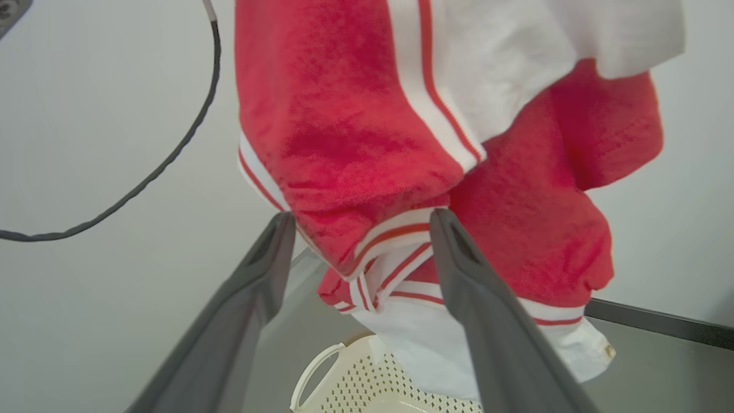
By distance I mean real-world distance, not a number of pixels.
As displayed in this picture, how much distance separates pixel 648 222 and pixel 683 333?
7.93 inches

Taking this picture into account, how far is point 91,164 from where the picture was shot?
484mm

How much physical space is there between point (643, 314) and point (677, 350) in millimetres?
72

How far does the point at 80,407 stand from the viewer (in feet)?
1.653

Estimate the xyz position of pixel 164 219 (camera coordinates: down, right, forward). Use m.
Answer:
(0.024, -0.360, 0.578)

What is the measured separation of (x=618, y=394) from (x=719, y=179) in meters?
0.328

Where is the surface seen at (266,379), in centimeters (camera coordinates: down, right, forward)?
(35.3, -20.5, 67.7)

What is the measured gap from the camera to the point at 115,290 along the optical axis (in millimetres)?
529

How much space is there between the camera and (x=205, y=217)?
63.7 centimetres

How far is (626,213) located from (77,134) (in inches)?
31.61

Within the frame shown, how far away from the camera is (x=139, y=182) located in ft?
1.769

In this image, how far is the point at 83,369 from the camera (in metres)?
0.504

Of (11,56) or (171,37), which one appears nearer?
(11,56)

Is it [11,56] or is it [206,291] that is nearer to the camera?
[11,56]

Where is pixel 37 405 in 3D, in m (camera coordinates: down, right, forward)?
(0.306, -0.505, 0.462)

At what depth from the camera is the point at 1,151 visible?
1.336 ft

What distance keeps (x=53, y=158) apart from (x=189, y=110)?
0.222m

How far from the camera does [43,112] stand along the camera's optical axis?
430mm

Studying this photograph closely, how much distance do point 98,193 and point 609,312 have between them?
85.0cm

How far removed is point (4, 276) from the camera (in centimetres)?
42.2
